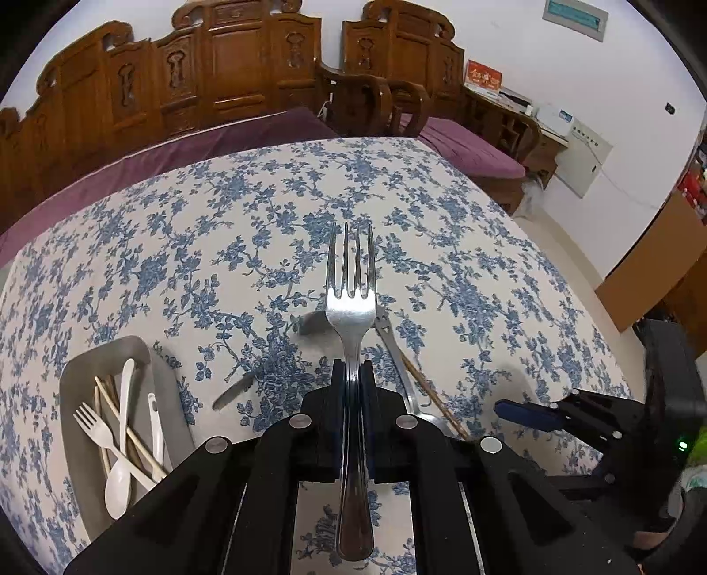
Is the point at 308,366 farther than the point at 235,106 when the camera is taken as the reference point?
No

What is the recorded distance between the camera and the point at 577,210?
3.856 ft

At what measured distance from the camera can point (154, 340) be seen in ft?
0.737

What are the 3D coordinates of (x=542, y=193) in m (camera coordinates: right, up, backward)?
(1.201, 0.680, -1.320)

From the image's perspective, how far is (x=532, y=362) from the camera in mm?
270

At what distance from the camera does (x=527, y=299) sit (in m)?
0.328

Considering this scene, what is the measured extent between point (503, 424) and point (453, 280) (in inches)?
7.20

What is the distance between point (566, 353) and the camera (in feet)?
0.930

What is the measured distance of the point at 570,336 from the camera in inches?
11.89

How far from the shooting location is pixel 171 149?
67.9 centimetres

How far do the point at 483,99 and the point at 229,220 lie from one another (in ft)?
4.600

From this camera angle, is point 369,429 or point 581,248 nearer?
point 369,429

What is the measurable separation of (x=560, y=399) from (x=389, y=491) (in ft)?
0.769

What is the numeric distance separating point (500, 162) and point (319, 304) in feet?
3.334

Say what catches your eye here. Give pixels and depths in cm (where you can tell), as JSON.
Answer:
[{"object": "bench", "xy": [473, 151], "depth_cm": 84.4}, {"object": "metal fork", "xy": [351, 309], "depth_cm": 14.4}, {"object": "grey tray", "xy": [89, 367]}]

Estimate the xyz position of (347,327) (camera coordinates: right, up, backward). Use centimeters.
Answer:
(-0.3, -1.4, -14.1)

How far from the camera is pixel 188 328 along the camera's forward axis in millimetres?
240

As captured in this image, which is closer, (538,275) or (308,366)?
(308,366)
